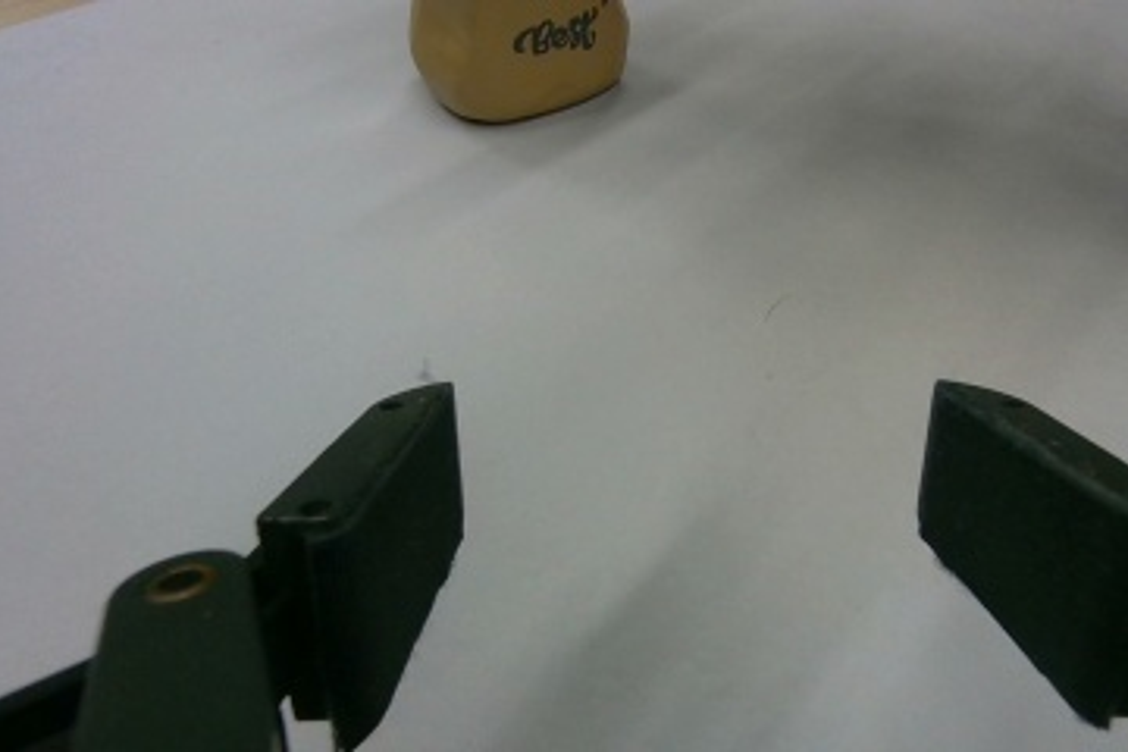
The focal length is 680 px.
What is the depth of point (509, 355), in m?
0.19
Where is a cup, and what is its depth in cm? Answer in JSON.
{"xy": [515, 61], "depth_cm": 23.7}
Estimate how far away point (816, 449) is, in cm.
17.5
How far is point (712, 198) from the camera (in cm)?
23.7
